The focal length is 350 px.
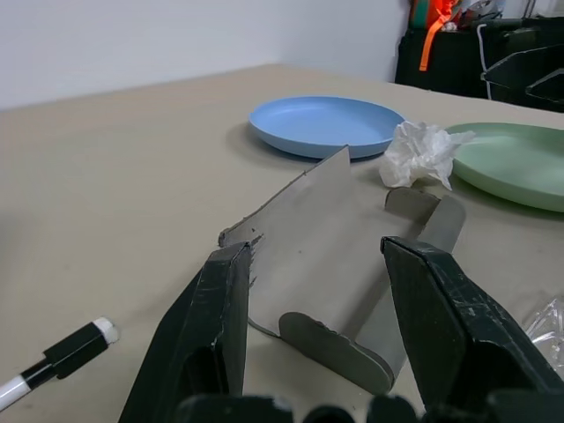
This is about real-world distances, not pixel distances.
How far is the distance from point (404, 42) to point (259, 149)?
998mm

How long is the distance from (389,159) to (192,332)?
0.263 meters

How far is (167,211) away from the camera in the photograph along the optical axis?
0.269m

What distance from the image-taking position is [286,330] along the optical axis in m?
0.168

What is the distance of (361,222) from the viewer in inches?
10.25

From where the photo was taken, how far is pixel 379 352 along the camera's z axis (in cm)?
14.2

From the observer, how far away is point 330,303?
193mm

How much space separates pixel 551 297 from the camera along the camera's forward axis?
206 millimetres

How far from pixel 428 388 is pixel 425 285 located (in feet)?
0.072

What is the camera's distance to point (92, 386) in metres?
0.149

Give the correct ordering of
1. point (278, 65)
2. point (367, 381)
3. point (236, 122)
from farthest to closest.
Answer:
point (278, 65) → point (236, 122) → point (367, 381)

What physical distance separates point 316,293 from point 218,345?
0.143m

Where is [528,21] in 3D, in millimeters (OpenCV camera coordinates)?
(700, -545, 972)

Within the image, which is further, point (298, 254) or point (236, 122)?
point (236, 122)

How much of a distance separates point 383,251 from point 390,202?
0.173 m

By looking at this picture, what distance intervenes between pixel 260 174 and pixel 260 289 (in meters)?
0.154

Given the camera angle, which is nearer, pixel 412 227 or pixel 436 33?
pixel 412 227

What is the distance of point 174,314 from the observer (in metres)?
0.068

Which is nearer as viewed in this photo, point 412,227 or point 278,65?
point 412,227

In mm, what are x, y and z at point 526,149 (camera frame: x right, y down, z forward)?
(286, -75, 401)

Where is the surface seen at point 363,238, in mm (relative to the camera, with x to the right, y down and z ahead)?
(57, 18, 243)

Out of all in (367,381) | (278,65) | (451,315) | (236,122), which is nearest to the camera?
(451,315)

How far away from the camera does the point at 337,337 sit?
0.481 ft
